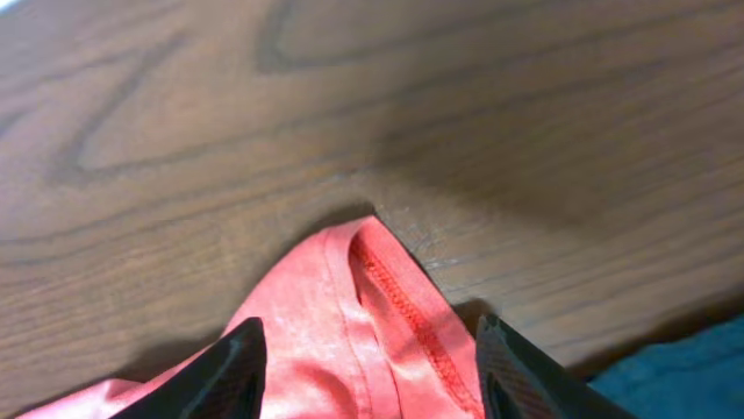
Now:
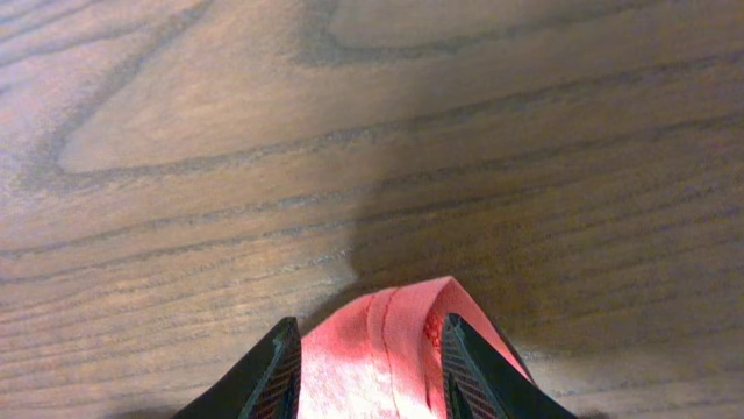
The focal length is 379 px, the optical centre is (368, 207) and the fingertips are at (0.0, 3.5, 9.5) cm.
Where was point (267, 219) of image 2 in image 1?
[242, 190]
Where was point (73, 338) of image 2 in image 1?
[101, 297]
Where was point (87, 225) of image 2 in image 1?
[102, 209]
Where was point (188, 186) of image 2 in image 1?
[180, 172]
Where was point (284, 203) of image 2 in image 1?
[253, 177]
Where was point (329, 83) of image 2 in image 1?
[279, 87]
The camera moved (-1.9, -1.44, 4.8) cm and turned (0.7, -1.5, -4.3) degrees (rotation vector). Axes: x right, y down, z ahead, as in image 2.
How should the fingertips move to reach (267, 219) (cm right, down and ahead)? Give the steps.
In image 1: (242, 190)
Lens distortion: small
Without the rotation = (242, 190) rotated by (-0.7, 1.5, 4.3) degrees = (254, 186)
Shift in y = 186 - 219 = -33 px
Pixels from centre = 186 - 207 = -21 px
Depth = (focal length · move down - pixels from centre · move ahead) / shift = (379 · (-1.44) - (-21) · 4.8) / (-33) = (-545.76 - (-100.8)) / (-33) = -444.96 / (-33) = 13.5 cm
Right of the camera = (x - centre x) · depth / focal length = (267 - 368) · 13.5 / 379 = -3.6 cm
Down from the camera = (y - centre y) · depth / focal length = (219 - 207) · 13.5 / 379 = 0.4 cm
Offset = (right, down, depth) - fingertips = (-3.6, 0.4, 13.5) - (0.0, 3.5, 9.5) = (-3.6, -3.1, 4.0) cm
Between the fingers? no
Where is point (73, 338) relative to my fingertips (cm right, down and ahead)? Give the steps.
In image 1: (101, 297)
Lens distortion: small
Without the rotation = (101, 297) rotated by (-0.7, 1.5, 4.3) degrees = (109, 281)
Shift in y = 281 - 338 = -57 px
Pixels from centre = 281 - 207 = 74 px
Depth = (focal length · move down - pixels from centre · move ahead) / shift = (379 · (-1.44) - 74 · 4.8) / (-57) = (-545.76 - 355.2) / (-57) = -900.96 / (-57) = 15.8 cm
Right of the camera ≈ -12.5 cm
Down from the camera ≈ 5.5 cm
Offset = (right, down, depth) - fingertips = (-12.5, 5.5, 15.8) - (0.0, 3.5, 9.5) = (-12.5, 2.0, 6.3) cm
Between the fingers? no
